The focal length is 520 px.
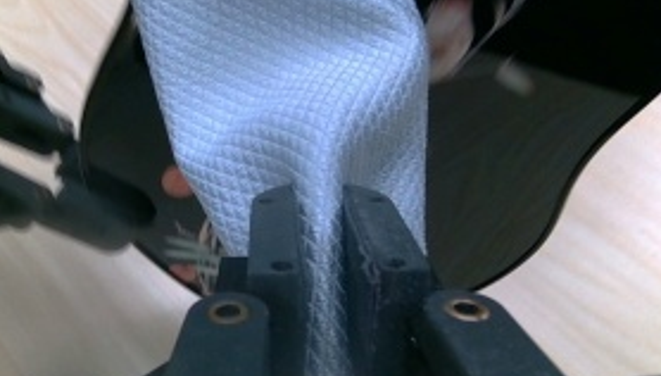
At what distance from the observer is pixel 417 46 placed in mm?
106

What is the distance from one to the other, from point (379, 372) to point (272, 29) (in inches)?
2.90

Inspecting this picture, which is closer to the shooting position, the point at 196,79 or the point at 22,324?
the point at 196,79

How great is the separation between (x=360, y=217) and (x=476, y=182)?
140mm

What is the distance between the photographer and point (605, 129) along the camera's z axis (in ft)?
0.642

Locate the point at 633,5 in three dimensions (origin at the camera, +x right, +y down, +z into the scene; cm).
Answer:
(8.5, -5.1, 15.7)

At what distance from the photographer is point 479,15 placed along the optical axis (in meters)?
0.157

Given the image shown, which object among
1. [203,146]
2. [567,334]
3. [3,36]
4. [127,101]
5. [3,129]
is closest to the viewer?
[203,146]

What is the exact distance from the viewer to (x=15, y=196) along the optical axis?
16.6 centimetres

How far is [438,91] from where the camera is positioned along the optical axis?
0.585 ft

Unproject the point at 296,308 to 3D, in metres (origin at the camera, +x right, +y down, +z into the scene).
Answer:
(-0.005, 0.017, 0.073)

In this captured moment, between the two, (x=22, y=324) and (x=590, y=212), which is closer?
(x=22, y=324)

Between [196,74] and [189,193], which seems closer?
[196,74]

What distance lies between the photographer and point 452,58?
0.552ft

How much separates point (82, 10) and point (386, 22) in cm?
36.8

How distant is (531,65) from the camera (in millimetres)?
172

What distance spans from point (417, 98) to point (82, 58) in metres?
0.337

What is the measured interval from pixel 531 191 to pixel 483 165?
28mm

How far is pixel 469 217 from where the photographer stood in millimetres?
231

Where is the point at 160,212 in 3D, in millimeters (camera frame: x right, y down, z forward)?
(-71, 10, 210)

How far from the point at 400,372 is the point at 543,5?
0.403 ft

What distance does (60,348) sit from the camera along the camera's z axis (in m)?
0.262

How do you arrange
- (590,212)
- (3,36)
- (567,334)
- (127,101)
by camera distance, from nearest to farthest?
(127,101), (567,334), (590,212), (3,36)
